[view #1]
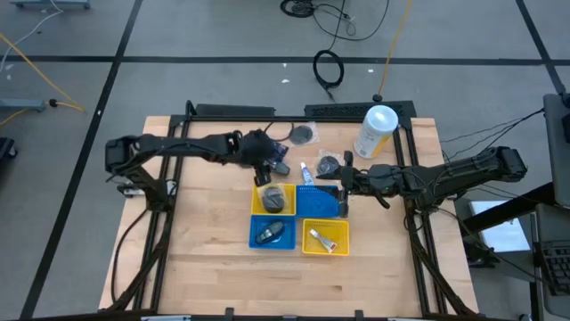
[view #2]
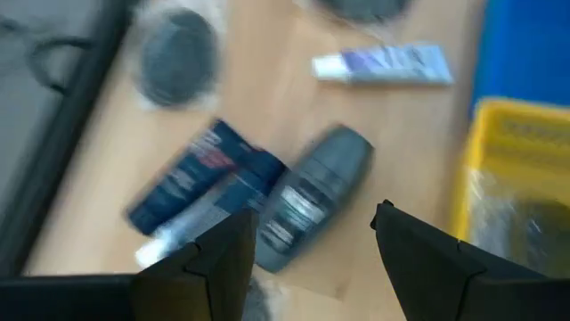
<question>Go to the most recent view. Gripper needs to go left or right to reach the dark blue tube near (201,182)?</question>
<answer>left</answer>
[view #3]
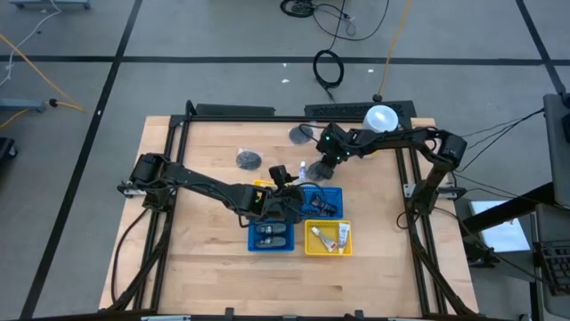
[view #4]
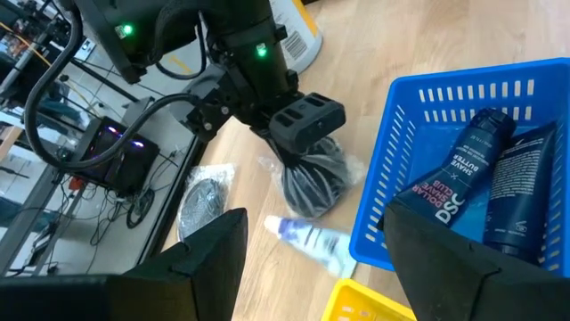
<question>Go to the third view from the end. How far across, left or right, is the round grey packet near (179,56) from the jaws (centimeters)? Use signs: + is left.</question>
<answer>10.7</answer>
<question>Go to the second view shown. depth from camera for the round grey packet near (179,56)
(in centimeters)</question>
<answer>25.6</answer>
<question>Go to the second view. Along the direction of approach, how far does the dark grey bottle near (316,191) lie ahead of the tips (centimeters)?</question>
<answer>6.5</answer>
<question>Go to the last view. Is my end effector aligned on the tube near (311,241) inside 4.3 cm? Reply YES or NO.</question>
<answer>NO</answer>
